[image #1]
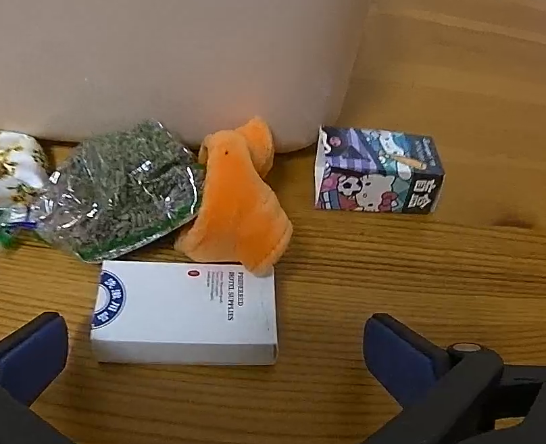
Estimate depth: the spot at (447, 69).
11.2 inches
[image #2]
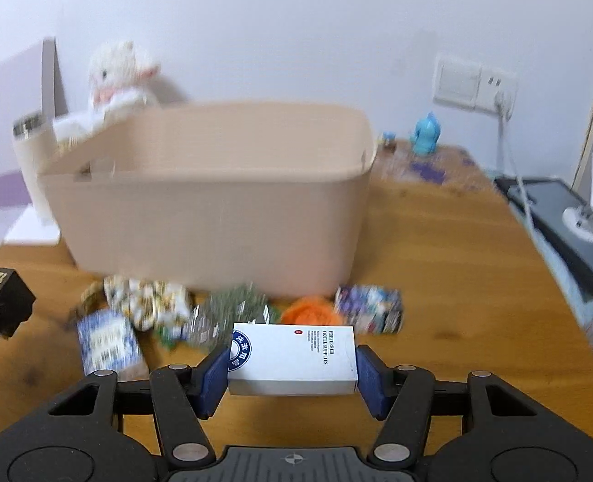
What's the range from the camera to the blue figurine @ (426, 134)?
21.1 inches
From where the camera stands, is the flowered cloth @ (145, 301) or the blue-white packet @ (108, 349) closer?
The blue-white packet
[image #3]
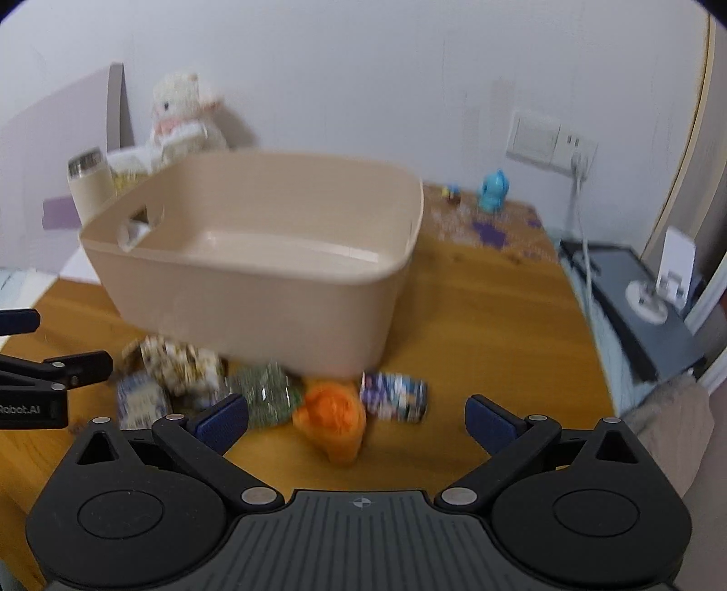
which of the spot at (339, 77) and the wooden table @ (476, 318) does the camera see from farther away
The spot at (339, 77)
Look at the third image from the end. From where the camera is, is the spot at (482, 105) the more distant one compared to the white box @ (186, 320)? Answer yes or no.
Yes
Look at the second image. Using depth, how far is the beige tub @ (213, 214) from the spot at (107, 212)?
3.5 inches
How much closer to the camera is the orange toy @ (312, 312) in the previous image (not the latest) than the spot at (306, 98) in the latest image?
10.2 inches
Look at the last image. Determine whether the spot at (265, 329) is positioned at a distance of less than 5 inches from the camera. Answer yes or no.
No
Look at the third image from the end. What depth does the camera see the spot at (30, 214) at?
6.9 inches
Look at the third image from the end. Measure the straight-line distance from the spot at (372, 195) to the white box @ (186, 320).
3.6 inches
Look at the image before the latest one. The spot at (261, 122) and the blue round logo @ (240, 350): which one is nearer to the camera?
The blue round logo @ (240, 350)
